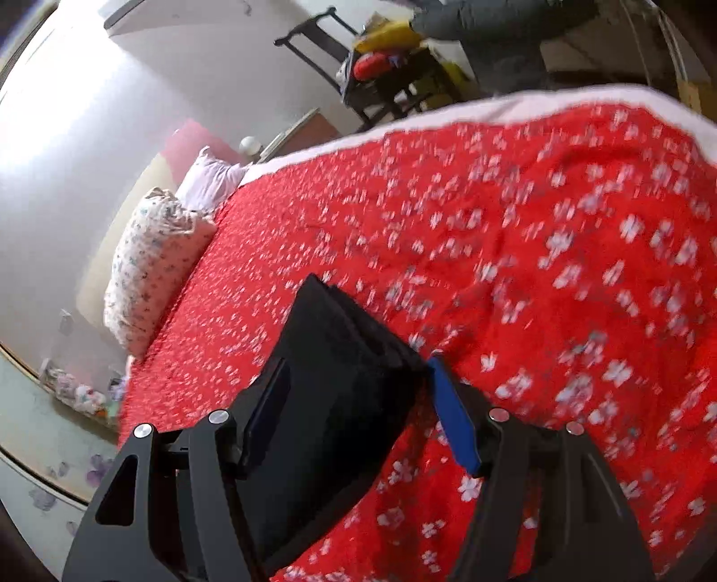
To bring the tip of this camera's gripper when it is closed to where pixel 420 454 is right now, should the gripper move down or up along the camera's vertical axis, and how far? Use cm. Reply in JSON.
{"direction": "down", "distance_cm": 3.9}

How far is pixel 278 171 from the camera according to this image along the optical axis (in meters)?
0.770

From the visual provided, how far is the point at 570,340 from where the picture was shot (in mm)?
88

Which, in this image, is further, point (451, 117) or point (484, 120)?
point (451, 117)

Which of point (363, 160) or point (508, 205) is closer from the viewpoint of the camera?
point (508, 205)

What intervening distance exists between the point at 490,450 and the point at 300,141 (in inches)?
63.02

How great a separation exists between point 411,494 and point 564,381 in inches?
3.29

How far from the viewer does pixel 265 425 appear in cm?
7.8

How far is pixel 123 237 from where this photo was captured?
0.850 m

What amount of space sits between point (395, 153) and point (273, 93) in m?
1.751

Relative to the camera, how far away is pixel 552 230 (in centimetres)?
11.6

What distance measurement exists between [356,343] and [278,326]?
13.9cm

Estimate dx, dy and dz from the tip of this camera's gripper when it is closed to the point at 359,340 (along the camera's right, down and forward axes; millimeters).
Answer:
(0, -9, 29)

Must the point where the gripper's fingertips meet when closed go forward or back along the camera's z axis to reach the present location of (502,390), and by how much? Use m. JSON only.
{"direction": "back", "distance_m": 0.028}

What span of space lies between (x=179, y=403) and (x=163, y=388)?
189mm

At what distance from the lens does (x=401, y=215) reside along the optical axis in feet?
0.725

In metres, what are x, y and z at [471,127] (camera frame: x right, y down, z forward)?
(0.110, -0.160, 0.218)

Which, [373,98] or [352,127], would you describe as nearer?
[373,98]

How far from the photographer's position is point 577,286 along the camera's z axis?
95 mm

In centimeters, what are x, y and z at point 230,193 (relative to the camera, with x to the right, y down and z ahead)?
(-65.8, -51.2, 126.3)

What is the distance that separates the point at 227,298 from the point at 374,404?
0.378 meters

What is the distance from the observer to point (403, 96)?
127.4cm

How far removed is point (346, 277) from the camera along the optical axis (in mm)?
231

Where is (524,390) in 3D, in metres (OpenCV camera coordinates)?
(0.068, 0.040, 0.094)

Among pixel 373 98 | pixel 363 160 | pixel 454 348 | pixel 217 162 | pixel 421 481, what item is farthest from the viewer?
pixel 217 162

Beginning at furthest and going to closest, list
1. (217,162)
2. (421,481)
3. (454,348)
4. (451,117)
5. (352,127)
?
(352,127), (217,162), (451,117), (454,348), (421,481)

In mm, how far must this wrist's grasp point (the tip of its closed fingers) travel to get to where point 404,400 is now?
28
